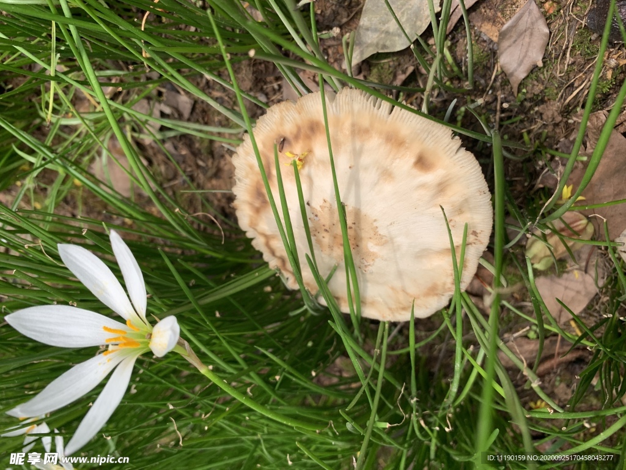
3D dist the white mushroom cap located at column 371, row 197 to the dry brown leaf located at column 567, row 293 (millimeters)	95
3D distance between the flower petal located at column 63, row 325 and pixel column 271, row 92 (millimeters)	136
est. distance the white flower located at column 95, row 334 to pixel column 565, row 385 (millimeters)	193
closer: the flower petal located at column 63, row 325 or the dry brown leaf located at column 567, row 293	flower petal
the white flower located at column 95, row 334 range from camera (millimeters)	147
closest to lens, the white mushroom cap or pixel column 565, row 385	white mushroom cap
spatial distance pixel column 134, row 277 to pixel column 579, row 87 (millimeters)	168
